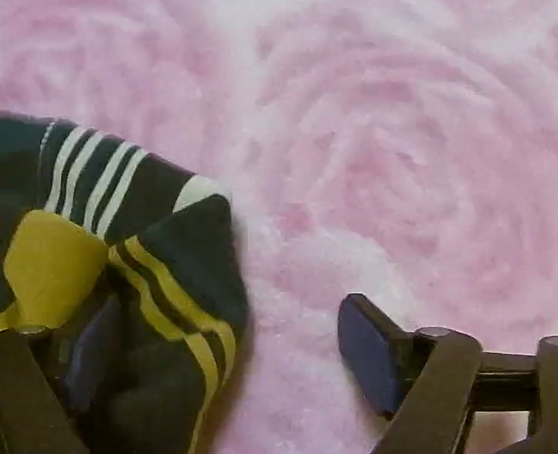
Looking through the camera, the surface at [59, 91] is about 20.9 centimeters away.
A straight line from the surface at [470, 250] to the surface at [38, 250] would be 13.8 centimeters long.
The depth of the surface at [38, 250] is 13.8 centimeters.
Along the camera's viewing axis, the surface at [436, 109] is 21.2 centimeters out.
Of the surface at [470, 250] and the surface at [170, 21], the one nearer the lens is the surface at [470, 250].
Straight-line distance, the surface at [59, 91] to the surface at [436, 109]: 14.6 centimeters.
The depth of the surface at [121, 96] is 20.9 centimeters.
